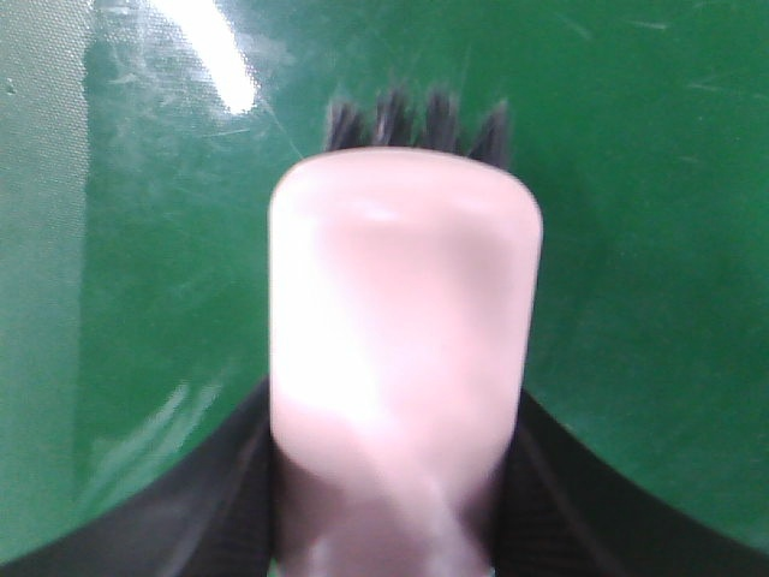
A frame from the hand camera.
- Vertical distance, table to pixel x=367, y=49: 0.0 cm.
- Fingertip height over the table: 9.2 cm.
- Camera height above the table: 19.8 cm.
